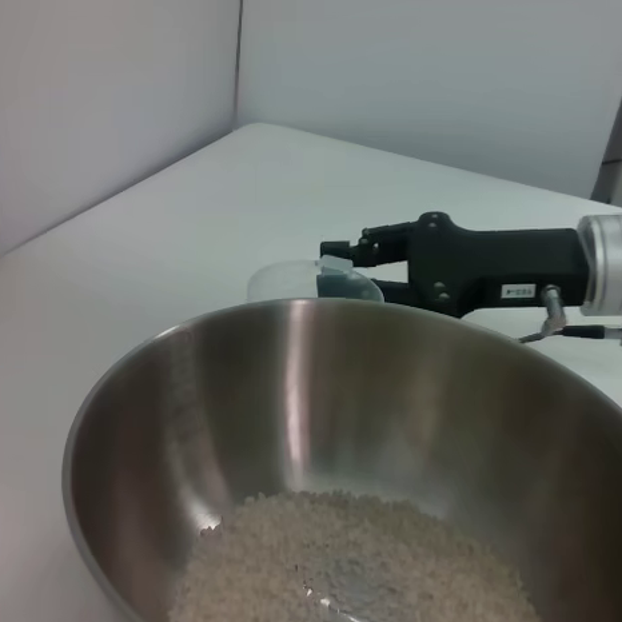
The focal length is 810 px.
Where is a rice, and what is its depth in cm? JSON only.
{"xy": [351, 566], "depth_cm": 35.6}
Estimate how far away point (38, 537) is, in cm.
35.7
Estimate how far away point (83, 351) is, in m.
0.477
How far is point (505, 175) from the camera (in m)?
0.835
